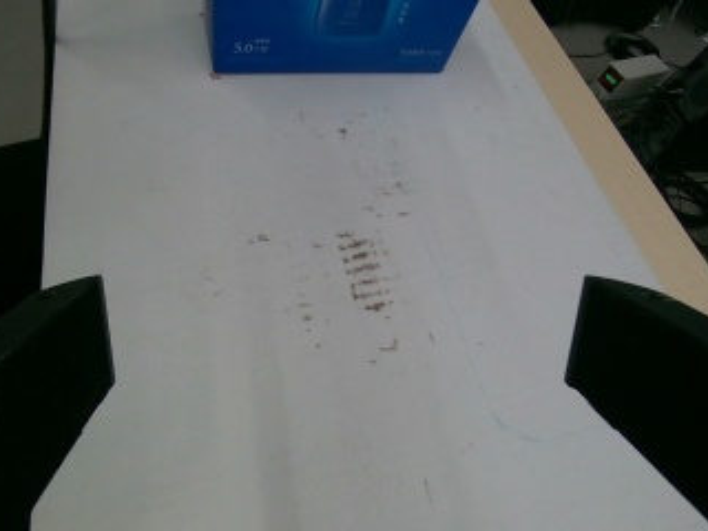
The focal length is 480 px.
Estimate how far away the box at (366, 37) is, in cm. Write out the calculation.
Physical span ~ 24.6 cm
Opposite edges: (209, 37), (459, 37)
Apparent span = 459 - 209 = 250 px
Distance from the camera = focal length * physical span / apparent span = 480 * 24.6 / 250 = 47.2 cm
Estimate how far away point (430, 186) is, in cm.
43.8
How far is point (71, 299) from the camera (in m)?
0.081
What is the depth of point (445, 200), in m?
0.432
